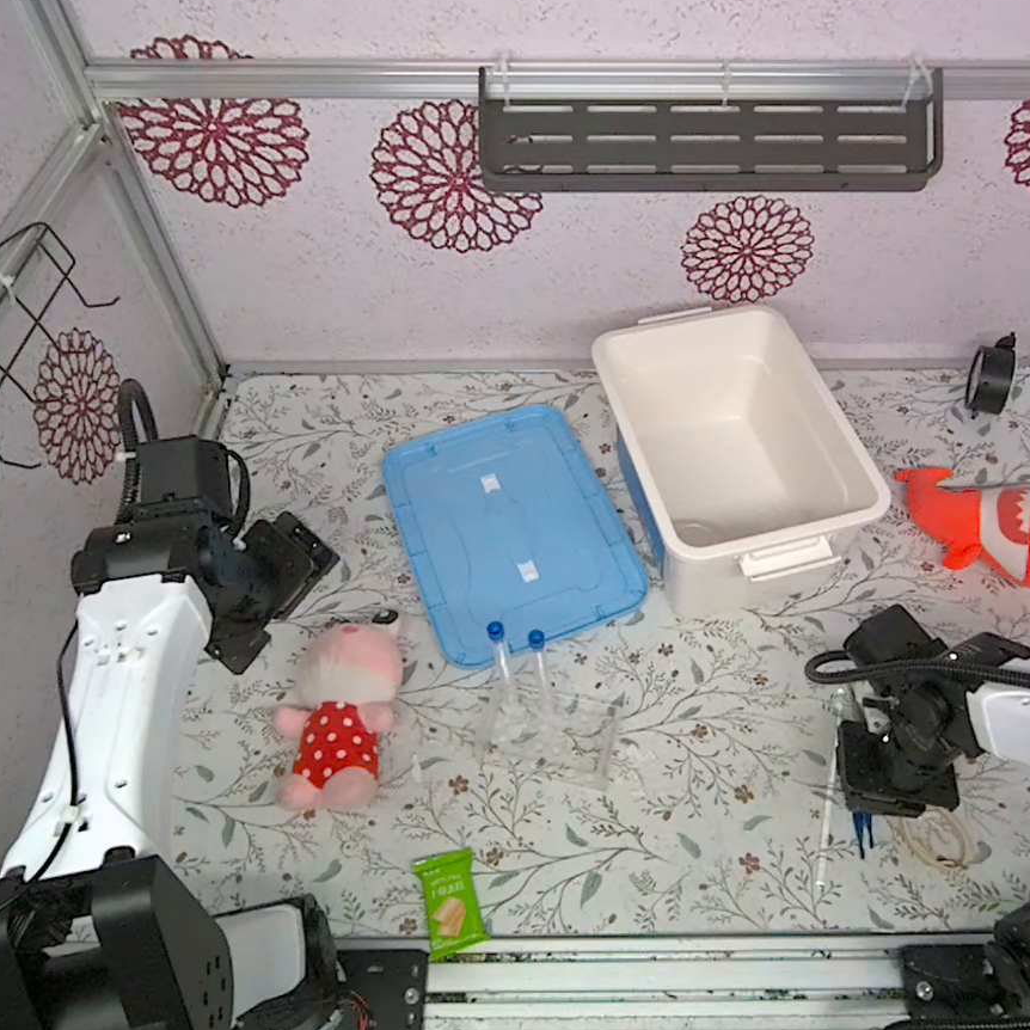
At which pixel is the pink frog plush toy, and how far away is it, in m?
(342, 715), 0.857 m
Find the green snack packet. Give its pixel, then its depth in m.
(455, 920), 0.786 m
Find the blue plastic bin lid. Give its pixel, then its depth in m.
(508, 538), 1.035 m
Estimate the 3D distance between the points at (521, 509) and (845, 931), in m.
0.556
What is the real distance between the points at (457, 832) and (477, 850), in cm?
2.6
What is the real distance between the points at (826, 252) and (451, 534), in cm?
60.1
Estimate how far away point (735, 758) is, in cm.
89.3
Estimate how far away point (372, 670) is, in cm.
87.3
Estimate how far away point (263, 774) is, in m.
0.884
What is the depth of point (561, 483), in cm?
111.0
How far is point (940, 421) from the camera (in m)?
1.182
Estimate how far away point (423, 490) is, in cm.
109.8
